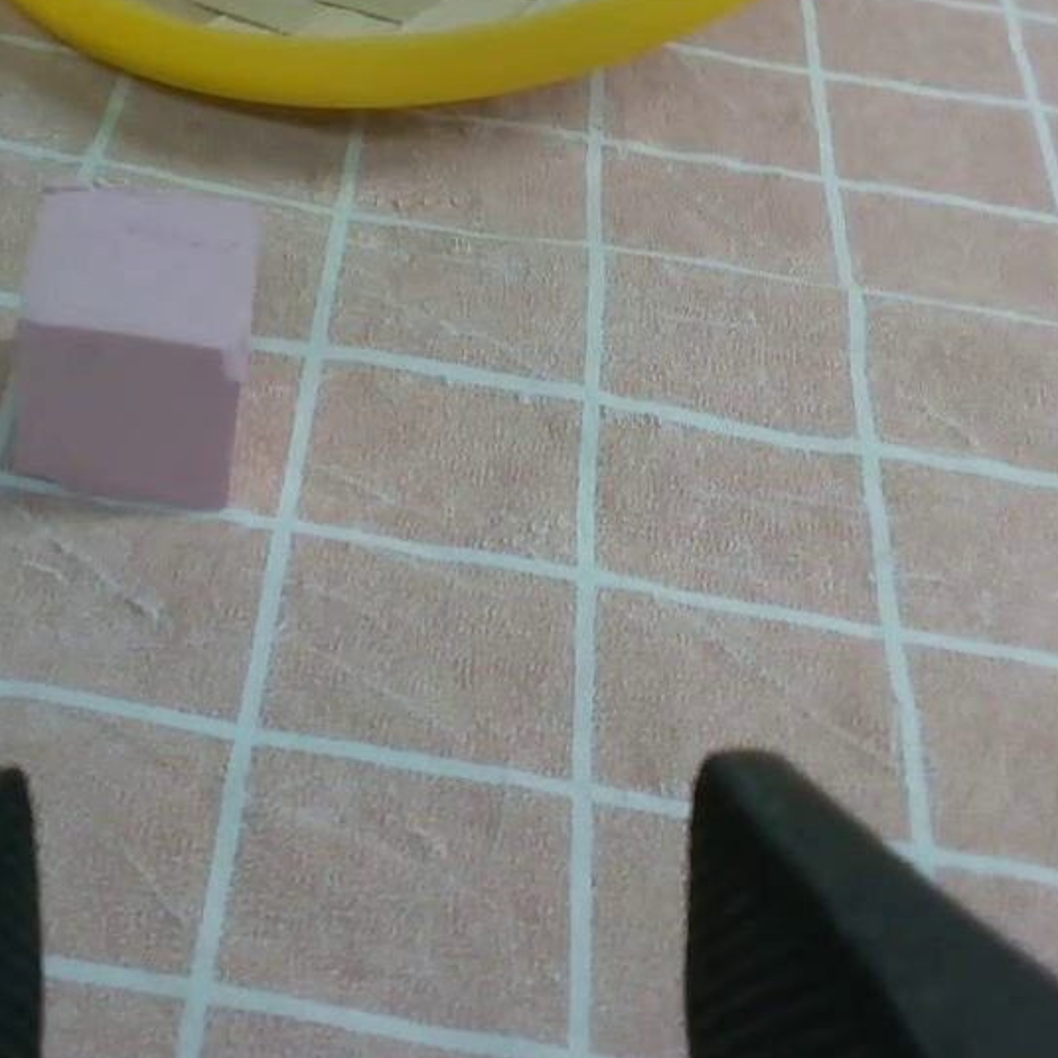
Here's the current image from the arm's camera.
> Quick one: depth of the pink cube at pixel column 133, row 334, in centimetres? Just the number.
25.9
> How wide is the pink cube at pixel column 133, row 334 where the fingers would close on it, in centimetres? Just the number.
3.4
